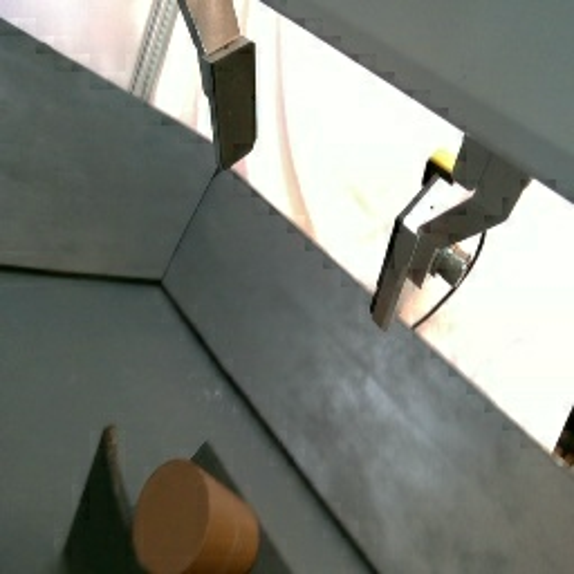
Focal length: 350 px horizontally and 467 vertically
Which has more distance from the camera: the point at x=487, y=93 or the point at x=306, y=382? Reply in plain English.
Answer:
The point at x=306, y=382 lies farther out.
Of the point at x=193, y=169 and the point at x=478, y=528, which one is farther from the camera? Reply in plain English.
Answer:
Probably the point at x=193, y=169.
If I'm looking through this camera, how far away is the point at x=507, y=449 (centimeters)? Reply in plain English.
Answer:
Depth: 37.9 centimetres.
